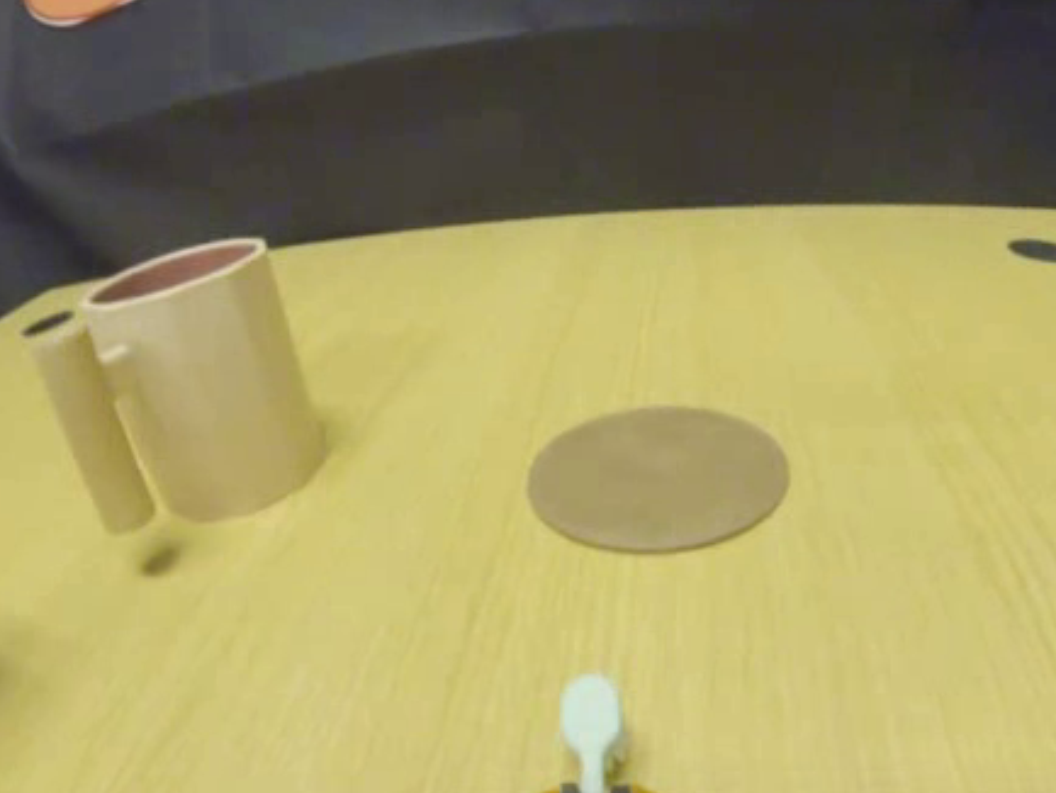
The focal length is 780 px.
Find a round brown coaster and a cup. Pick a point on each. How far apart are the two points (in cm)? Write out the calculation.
Round brown coaster: at (658, 475), depth ≈ 28.3 cm
Cup: at (210, 378), depth ≈ 24.7 cm
Gap across the image ≈ 16.2 cm
Depth gap = 28.3 - 24.7 = 3.6 cm
Distance = √(gap across the image² + depth gap²) = √(16.2² + 3.6²) = 16.6 cm
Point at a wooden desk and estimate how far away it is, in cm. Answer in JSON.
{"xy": [1037, 633], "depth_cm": 19.5}
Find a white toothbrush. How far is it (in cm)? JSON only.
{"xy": [590, 723], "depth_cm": 17.1}
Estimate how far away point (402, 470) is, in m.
0.302
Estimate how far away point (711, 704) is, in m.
0.189
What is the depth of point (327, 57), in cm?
57.3
